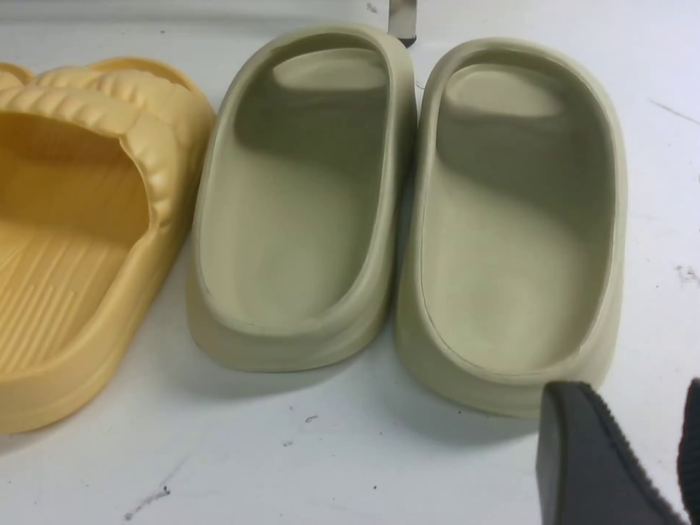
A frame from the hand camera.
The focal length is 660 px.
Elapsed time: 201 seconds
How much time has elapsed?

201 seconds have elapsed.

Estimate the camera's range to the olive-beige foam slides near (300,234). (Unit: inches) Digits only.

12.5

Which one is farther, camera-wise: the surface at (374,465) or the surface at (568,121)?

surface at (568,121)

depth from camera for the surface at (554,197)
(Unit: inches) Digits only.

12.3

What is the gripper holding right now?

Nothing that can be seen.

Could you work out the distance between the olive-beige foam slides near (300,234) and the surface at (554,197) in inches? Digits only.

4.8

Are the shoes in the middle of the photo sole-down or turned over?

They are sitting sole-down, with their openings facing up.

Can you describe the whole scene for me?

A pair of olive-beige clog-like shoes sits side by side on a white, scuffed surface. To their left is part of a yellow slipper with a puffy, textured strap, cut off by the edge of the photo. Dark ridged gripper fingers show in the lower right corner.

